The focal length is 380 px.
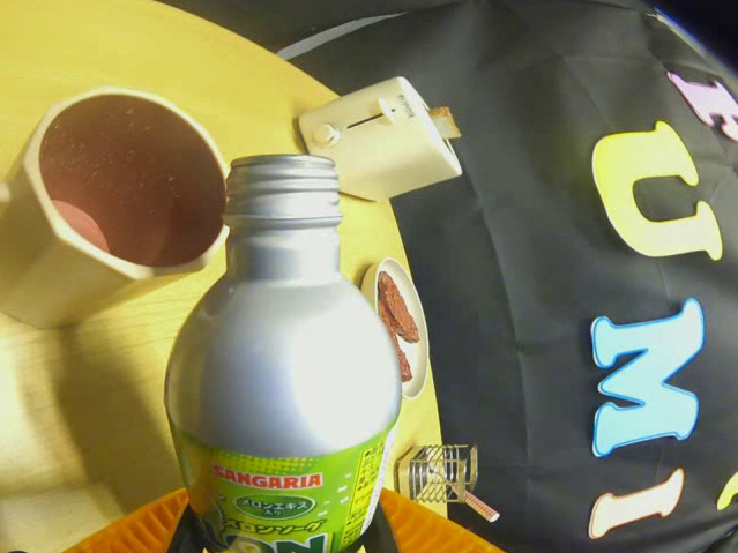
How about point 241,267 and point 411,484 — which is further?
point 411,484

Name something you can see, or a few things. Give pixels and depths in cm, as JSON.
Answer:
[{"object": "white toaster", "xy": [381, 137], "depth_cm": 41.5}, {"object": "silver bottle", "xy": [283, 374], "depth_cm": 7.3}, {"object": "small white plate", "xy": [417, 322], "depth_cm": 56.5}, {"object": "cream cup", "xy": [102, 207], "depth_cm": 18.2}]

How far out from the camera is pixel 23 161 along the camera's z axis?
78 mm

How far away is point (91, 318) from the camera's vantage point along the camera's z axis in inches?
6.95

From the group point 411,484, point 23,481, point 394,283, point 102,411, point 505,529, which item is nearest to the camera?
point 23,481

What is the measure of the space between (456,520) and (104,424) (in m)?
0.851

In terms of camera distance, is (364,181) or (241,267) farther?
(364,181)

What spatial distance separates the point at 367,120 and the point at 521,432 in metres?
0.694

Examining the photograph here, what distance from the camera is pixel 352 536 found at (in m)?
0.093

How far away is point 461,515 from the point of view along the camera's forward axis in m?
0.692

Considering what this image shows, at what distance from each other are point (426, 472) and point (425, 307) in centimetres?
40.6

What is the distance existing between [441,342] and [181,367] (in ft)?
2.342

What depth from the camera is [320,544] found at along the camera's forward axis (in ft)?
0.272

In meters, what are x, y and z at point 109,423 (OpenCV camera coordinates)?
(-0.143, 0.090, 0.159)

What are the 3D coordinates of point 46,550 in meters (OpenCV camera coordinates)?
(-0.159, 0.157, 0.086)

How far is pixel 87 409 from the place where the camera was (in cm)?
15.1

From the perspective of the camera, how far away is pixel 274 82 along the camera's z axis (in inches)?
20.00

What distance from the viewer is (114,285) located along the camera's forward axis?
11.1cm
